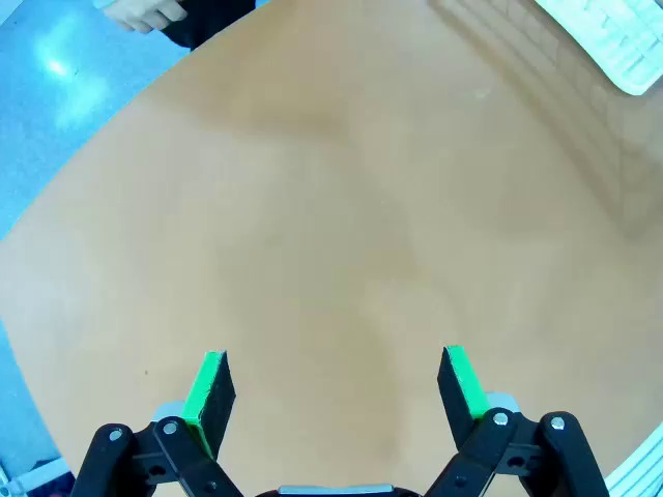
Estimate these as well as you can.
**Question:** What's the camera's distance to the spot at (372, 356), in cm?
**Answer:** Approximately 28.4 centimeters.

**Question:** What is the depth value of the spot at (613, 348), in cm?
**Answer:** Approximately 25.6 centimeters.

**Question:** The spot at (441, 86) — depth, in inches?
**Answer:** Approximately 11.8 inches.

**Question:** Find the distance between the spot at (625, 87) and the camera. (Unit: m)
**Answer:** Approximately 0.269 meters.

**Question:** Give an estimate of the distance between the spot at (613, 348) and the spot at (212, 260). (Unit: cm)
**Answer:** Approximately 36.0 centimeters.

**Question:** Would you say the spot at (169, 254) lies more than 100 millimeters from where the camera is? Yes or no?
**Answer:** Yes.

